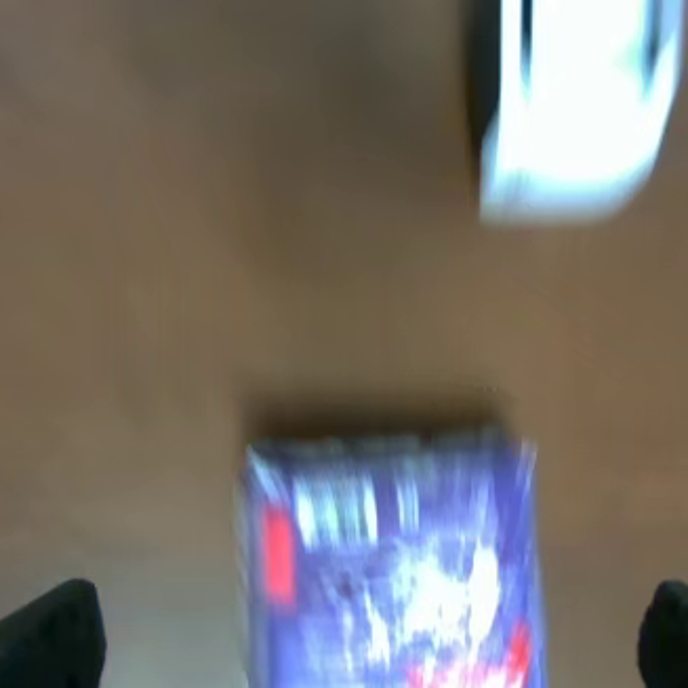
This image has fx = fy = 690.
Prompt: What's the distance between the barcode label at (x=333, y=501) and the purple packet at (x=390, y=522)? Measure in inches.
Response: About 1.0 in.

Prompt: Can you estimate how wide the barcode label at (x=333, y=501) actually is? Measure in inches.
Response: About 1.3 in.

